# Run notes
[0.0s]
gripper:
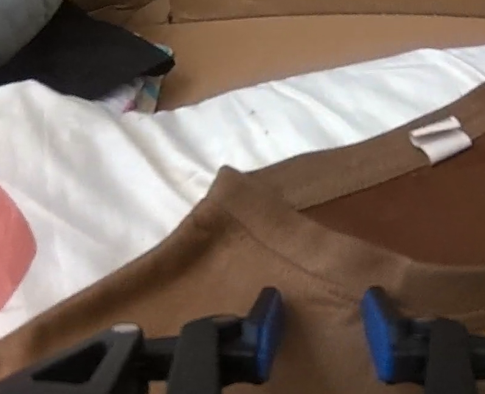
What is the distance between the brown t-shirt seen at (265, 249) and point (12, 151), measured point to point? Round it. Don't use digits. twelve centimetres
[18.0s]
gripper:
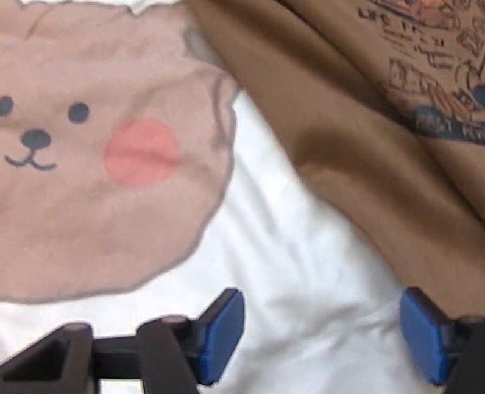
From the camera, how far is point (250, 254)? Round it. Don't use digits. twenty-one centimetres
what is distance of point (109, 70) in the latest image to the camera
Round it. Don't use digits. twenty-two centimetres
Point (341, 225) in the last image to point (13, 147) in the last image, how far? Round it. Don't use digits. sixteen centimetres
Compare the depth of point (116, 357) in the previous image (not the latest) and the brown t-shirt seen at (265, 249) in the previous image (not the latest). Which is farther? the brown t-shirt seen at (265, 249) in the previous image (not the latest)
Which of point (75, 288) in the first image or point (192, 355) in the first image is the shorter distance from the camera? point (192, 355) in the first image
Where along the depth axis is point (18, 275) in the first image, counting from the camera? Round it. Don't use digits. sixteen centimetres
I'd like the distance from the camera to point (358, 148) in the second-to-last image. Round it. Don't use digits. twenty centimetres
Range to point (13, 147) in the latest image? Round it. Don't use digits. twenty centimetres
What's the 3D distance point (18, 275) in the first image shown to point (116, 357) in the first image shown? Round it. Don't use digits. ten centimetres
